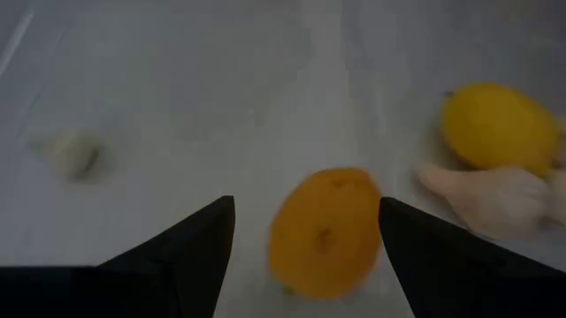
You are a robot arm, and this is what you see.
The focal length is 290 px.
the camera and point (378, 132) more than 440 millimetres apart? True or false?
False.
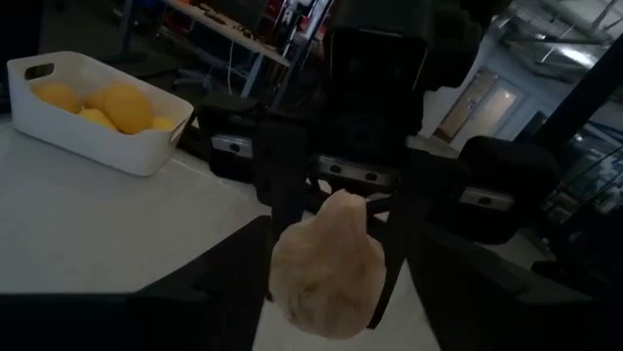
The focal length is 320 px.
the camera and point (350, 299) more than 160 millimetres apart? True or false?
False.
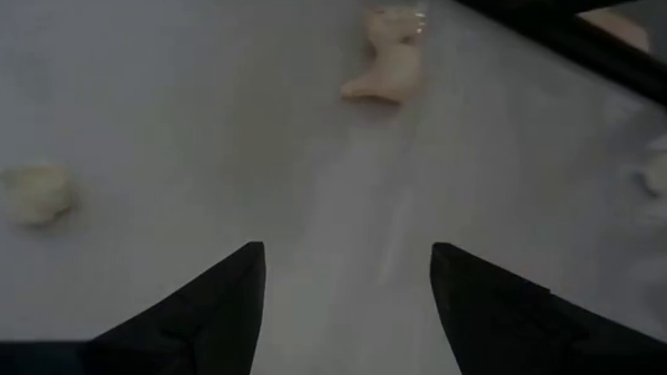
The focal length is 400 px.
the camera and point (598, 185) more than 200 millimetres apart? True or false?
True.
